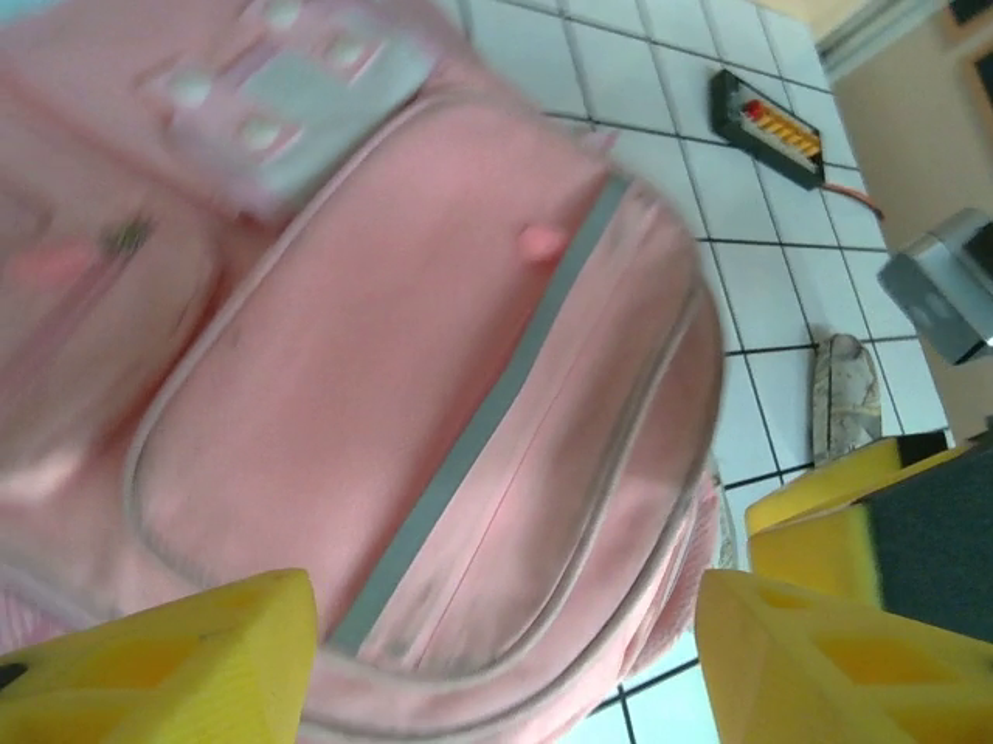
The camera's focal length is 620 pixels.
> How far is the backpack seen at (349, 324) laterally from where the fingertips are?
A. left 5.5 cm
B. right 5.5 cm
A
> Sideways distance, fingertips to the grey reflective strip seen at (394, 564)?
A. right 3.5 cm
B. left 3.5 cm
B
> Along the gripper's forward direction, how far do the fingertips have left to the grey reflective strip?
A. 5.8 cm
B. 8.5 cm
B
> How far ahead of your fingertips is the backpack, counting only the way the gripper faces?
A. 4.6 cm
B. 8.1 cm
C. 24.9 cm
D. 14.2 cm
D
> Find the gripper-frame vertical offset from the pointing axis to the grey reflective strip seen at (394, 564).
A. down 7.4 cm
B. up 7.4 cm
A
